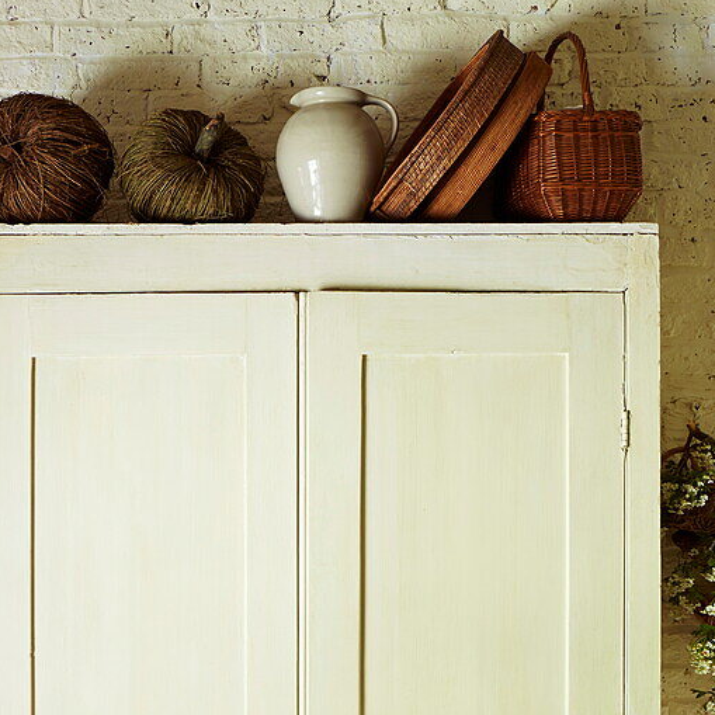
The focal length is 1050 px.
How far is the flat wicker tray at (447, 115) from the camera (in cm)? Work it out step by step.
Endpoints: (509, 40), (378, 222)
Physical span ≈ 34.4 cm
Span in pixels = √((509 − 378)² + (222 − 40)²) = 224 px
Depth = focal length × physical span ÷ span in pixels = 1050 × 34.4 ÷ 224 = 161.2 cm
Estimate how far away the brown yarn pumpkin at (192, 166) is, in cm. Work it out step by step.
Endpoints: (117, 167), (265, 167)
Physical span ≈ 23.8 cm
Span in pixels = 265 − 117 = 148 px
Depth = focal length × physical span ÷ span in pixels = 1050 × 23.8 ÷ 148 = 168.9 cm
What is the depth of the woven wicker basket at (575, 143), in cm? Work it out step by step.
Endpoints: (572, 33), (572, 223)
Physical span ≈ 29.6 cm
Span in pixels = 223 − 33 = 190 px
Depth = focal length × physical span ÷ span in pixels = 1050 × 29.6 ÷ 190 = 163.6 cm
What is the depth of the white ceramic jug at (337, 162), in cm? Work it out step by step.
Endpoints: (337, 84), (337, 222)
Physical span ≈ 21.6 cm
Span in pixels = 222 − 84 = 138 px
Depth = focal length × physical span ÷ span in pixels = 1050 × 21.6 ÷ 138 = 164.3 cm
